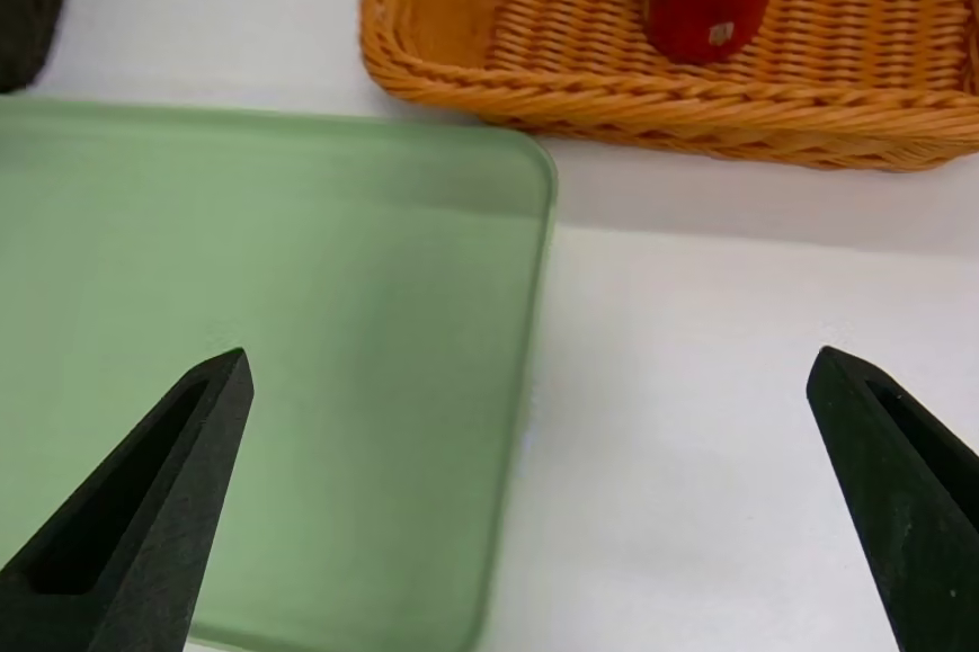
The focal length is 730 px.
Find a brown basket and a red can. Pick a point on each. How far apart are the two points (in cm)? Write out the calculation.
Brown basket: at (971, 56), depth: about 32.7 cm
Red can: at (691, 39), depth: about 34.1 cm
Difference across the image: about 12.3 cm
Depth difference = 34.1 - 32.7 = 1.4 cm
Straight-line distance = sqrt(difference across the image^2 + depth difference^2) = sqrt(12.3^2 + 1.4^2) = 12.4 cm
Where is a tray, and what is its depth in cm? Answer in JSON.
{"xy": [180, 233], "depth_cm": 39.2}
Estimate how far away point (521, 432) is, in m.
0.34
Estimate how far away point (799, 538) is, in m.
0.31
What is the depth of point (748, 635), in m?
0.31
